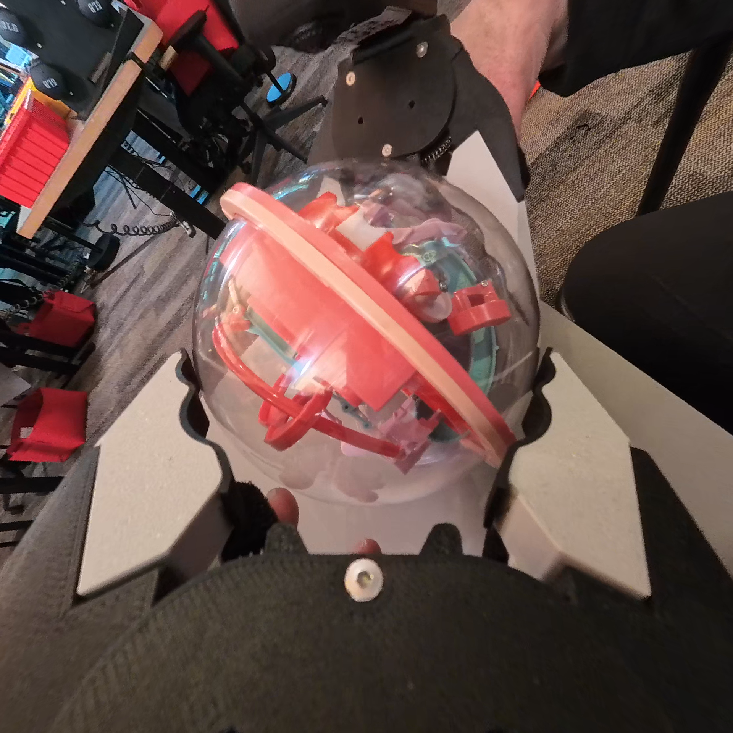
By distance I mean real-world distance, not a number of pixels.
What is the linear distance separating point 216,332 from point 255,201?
43mm

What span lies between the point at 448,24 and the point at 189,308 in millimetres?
2048

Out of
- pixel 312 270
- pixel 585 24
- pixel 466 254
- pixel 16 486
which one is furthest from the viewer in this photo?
pixel 16 486

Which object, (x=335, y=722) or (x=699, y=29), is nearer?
(x=335, y=722)

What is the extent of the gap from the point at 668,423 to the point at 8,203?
12.975 feet

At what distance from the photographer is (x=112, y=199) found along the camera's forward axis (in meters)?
3.32

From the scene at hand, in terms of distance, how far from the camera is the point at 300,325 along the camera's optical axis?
0.294 feet

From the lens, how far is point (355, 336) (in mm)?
86

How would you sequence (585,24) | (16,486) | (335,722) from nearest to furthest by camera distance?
(335,722), (585,24), (16,486)

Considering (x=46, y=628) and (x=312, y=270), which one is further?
(x=312, y=270)

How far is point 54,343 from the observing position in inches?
97.04

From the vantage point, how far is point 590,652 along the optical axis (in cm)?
4.2

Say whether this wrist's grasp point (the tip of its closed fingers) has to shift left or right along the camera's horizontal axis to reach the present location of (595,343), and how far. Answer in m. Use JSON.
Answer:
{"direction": "right", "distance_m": 0.145}

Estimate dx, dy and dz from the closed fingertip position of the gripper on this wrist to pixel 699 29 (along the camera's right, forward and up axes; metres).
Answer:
(0.196, 0.029, 0.183)

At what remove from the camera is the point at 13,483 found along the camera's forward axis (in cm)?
165.8

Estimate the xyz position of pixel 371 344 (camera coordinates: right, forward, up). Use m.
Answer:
(0.001, 0.085, 0.006)

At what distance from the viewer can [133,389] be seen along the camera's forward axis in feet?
6.31

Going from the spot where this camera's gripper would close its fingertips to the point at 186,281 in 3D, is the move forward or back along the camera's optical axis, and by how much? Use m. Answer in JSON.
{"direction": "forward", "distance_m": 1.823}

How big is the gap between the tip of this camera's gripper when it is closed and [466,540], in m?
0.15

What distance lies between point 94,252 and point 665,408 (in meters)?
3.92

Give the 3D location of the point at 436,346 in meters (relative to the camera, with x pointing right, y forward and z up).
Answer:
(0.018, 0.079, 0.005)

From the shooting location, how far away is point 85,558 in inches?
2.19

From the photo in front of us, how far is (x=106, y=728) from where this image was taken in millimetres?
36

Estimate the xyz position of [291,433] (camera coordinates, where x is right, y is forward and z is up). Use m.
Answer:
(-0.023, 0.096, -0.021)

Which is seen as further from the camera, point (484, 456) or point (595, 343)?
point (595, 343)

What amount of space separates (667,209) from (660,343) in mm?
149

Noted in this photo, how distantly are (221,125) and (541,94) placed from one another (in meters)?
1.83
